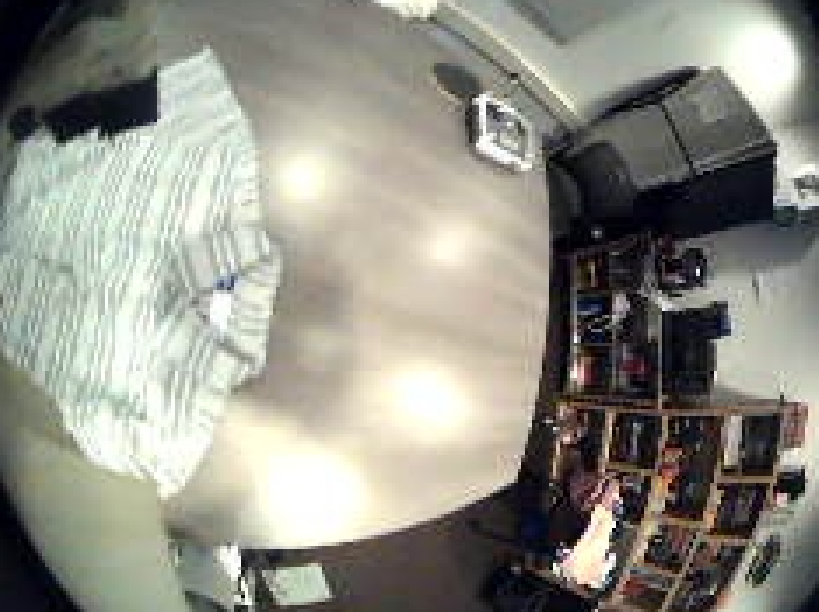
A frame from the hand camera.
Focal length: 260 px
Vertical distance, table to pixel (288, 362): 0.0 cm.
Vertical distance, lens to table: 34.3 cm.
